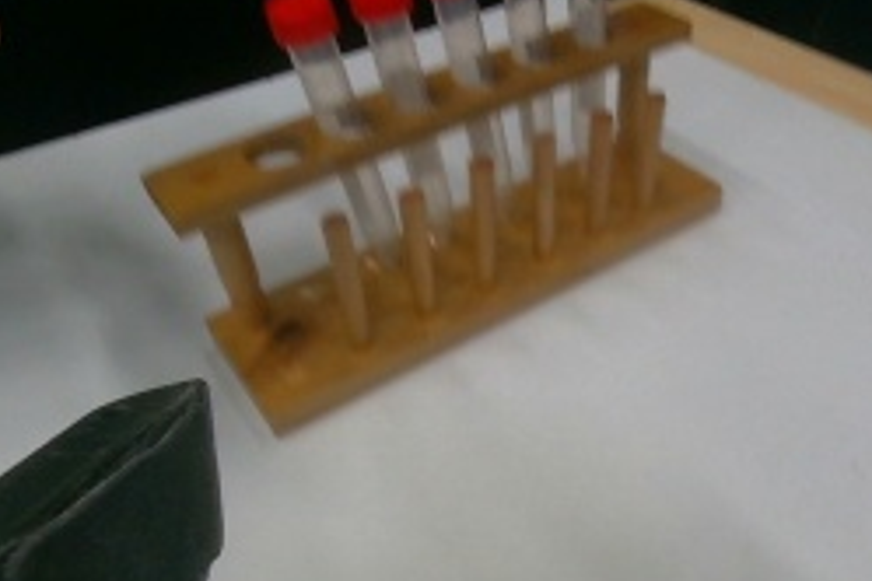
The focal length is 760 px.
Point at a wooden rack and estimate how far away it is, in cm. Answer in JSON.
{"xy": [316, 337], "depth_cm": 30.7}
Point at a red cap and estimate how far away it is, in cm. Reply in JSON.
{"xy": [295, 5], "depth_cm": 24.3}
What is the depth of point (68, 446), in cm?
7.0
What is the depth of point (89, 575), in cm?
6.3
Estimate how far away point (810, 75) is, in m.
0.526
